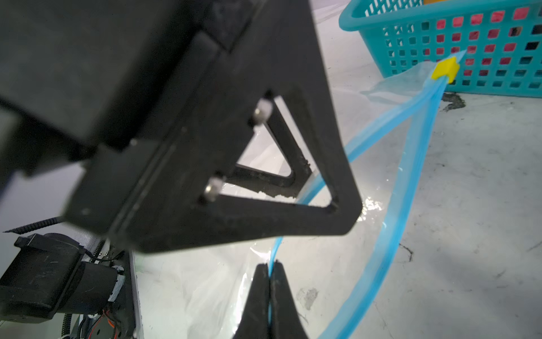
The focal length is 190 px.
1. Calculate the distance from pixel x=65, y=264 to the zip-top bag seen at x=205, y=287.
That's roughly 18.6 cm.
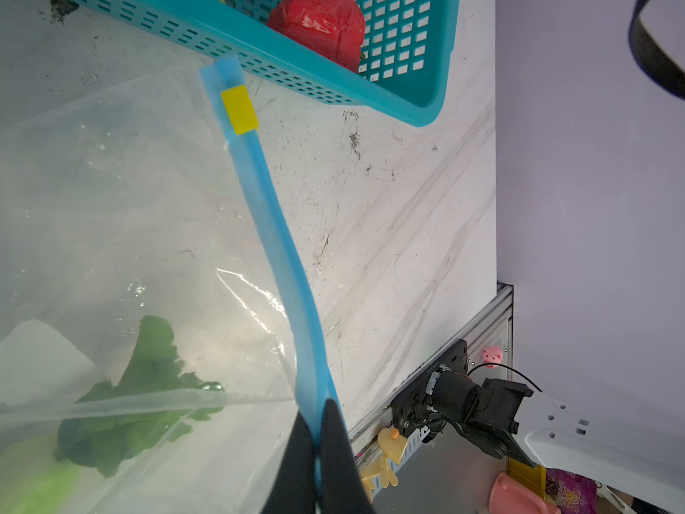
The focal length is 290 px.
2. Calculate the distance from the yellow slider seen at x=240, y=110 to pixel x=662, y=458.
That's roughly 42.9 cm.
